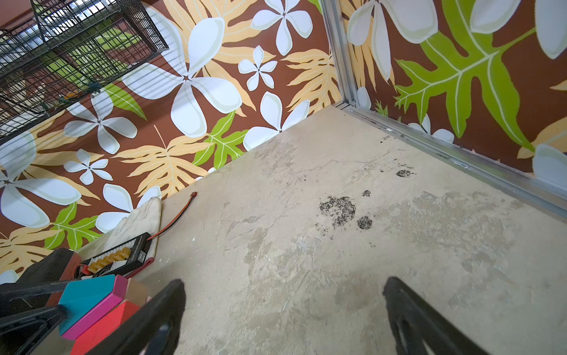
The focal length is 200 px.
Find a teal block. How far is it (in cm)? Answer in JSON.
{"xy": [85, 292], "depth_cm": 21.7}
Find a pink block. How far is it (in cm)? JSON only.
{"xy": [113, 300], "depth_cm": 22.3}
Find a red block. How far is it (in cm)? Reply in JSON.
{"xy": [109, 323], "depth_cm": 21.2}
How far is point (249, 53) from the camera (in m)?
0.491
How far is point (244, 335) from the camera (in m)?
0.221
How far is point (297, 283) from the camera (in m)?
0.238
